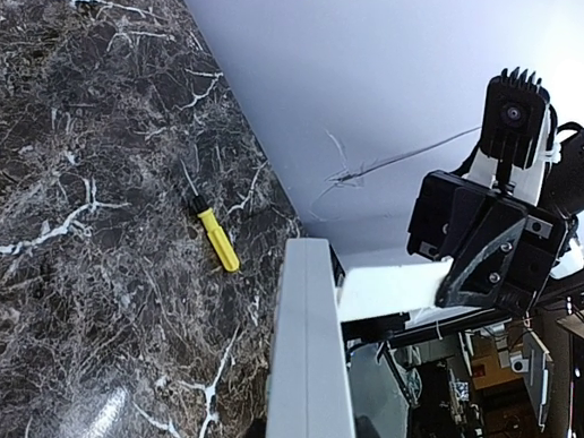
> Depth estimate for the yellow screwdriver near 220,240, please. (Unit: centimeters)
Looking through the camera, the yellow screwdriver near 220,240 is about 45.5 centimetres away.
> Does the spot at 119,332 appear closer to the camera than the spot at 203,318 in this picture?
Yes.
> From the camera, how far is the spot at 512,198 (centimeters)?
Looking through the camera, the spot at 512,198 is about 22.0 centimetres away.
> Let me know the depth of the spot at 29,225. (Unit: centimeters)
The distance from the camera to the spot at 29,225 is 25.3 centimetres.
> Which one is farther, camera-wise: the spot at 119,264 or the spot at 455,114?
Checking the spot at 119,264 against the spot at 455,114, the farther from the camera turns out to be the spot at 455,114.
